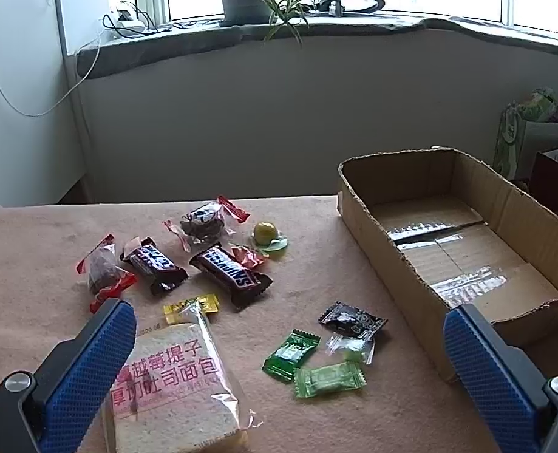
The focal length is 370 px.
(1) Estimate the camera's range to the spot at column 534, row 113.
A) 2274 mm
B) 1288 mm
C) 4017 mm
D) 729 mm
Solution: D) 729 mm
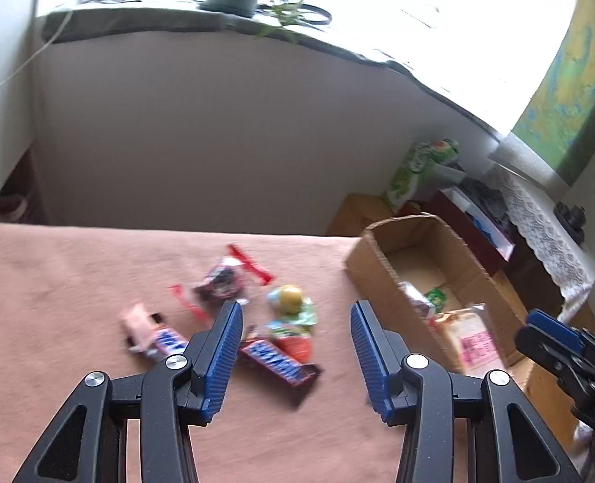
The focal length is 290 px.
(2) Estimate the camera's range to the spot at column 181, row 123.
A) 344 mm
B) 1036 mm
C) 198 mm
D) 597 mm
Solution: D) 597 mm
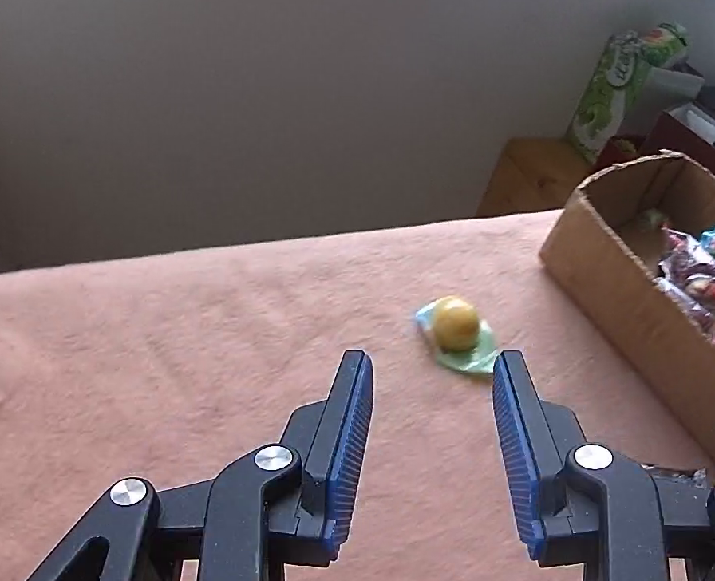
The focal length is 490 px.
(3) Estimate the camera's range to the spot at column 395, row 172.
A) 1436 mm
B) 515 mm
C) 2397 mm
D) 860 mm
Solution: D) 860 mm
